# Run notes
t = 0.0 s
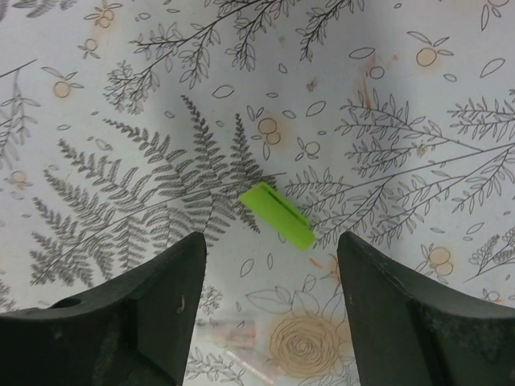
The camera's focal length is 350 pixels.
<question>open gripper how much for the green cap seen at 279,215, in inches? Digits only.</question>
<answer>0.6</answer>
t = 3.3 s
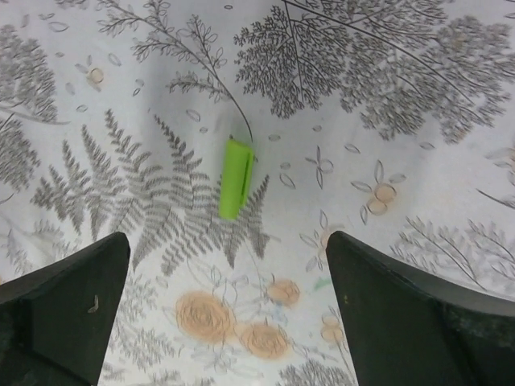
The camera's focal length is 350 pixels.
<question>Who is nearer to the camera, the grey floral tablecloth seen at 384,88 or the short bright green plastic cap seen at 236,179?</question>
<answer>grey floral tablecloth</answer>
